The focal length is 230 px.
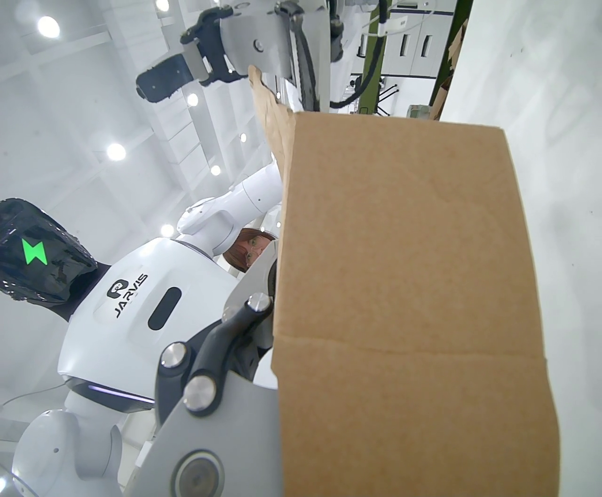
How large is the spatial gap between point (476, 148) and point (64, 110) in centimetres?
495.5

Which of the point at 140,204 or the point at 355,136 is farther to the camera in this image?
the point at 140,204

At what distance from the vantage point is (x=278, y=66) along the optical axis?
0.500 ft

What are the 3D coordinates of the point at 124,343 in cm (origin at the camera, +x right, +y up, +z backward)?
(-23.9, -14.9, -30.1)

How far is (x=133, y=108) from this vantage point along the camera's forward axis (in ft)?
12.658

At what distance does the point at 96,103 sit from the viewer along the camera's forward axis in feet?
11.099

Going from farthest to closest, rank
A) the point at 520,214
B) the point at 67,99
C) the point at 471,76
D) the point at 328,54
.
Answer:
1. the point at 67,99
2. the point at 471,76
3. the point at 328,54
4. the point at 520,214

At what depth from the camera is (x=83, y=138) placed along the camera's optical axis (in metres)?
3.319

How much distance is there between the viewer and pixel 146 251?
15.89 inches

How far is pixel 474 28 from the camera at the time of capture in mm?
328

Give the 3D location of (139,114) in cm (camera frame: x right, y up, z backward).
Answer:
(-284.5, 226.1, -394.6)

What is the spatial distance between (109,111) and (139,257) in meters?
4.774

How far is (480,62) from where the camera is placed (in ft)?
1.026

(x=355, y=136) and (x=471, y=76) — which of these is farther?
(x=471, y=76)

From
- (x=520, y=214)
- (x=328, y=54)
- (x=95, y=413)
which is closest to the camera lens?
(x=520, y=214)

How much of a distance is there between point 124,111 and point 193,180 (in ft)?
5.317

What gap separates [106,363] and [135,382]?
0.048 meters

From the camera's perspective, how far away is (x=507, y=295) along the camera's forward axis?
0.198 feet

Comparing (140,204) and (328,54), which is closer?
(328,54)

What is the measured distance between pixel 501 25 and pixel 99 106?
5.054m

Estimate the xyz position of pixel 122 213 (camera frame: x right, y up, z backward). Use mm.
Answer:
(-3015, 420, -3819)

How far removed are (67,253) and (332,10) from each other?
58.4 cm

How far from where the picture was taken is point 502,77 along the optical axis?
262mm
